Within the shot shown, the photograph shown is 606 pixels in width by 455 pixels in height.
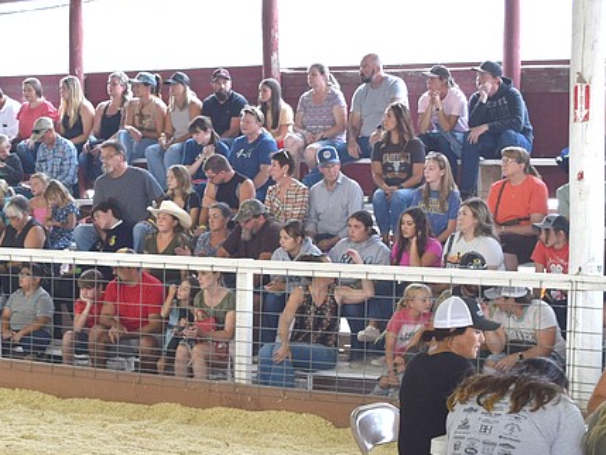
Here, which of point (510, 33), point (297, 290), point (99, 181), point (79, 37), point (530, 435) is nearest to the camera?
point (530, 435)

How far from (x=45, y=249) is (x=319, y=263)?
266cm

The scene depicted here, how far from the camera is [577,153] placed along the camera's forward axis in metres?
9.07

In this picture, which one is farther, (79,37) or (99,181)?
(79,37)

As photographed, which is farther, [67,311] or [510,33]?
[510,33]

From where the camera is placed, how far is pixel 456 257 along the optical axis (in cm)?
983

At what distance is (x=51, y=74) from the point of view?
20.2m

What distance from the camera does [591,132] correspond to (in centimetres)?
907

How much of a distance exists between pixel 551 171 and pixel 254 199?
4560 millimetres

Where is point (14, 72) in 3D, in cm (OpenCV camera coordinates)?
(-408, -219, 2097)

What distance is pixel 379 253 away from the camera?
10.5 meters

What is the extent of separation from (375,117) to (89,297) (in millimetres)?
3674

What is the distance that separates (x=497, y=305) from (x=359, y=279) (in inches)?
39.1

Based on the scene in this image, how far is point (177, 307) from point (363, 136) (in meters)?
3.54

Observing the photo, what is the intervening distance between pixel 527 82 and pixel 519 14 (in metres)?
0.73

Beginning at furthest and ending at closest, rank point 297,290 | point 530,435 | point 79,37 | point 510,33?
point 79,37
point 510,33
point 297,290
point 530,435

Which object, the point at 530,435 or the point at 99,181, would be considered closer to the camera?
the point at 530,435

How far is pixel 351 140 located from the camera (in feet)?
44.6

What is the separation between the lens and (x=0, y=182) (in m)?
13.3

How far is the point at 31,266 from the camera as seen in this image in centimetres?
1147

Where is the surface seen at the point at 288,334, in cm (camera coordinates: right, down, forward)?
(-10, 72, 1003)

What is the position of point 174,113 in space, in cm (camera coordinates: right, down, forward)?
(-119, -105, 1378)

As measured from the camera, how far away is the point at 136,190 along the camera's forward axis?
1202cm
